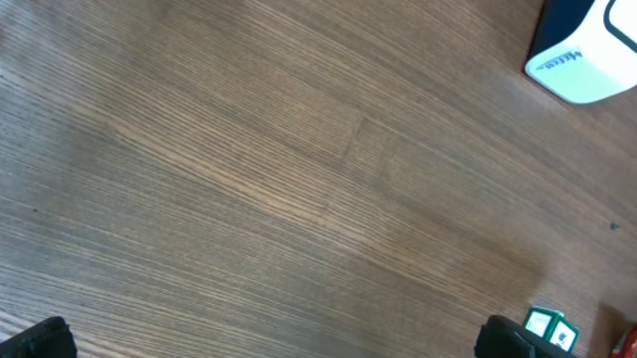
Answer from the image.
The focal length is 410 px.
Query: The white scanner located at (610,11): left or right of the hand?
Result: My answer: right.
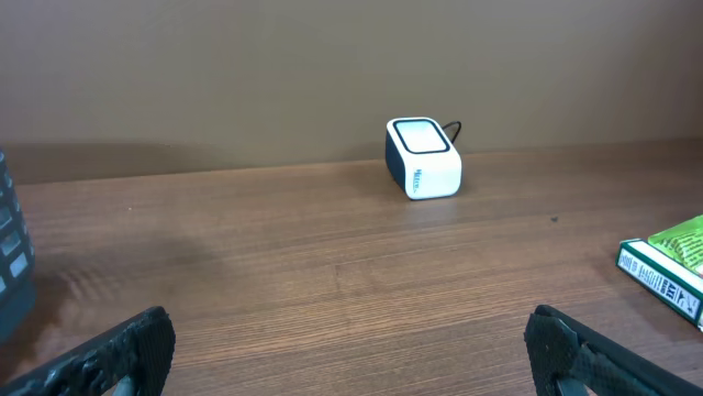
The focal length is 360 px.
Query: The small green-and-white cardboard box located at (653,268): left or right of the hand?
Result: My answer: right.
